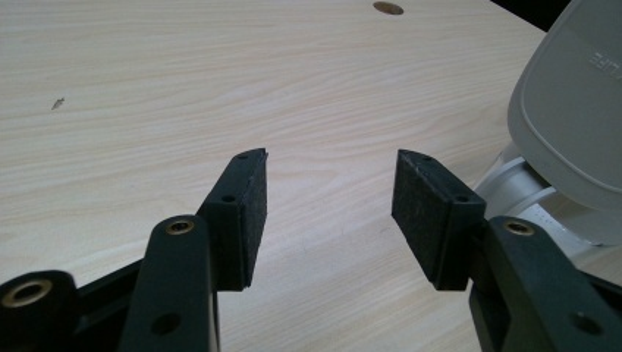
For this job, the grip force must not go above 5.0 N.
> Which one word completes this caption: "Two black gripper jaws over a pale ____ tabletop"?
Wooden
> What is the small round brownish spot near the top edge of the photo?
It looks like a round hole in the table surface.
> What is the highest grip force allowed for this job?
5.0 N
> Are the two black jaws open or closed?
Open
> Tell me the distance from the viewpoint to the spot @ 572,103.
12.8 centimetres.
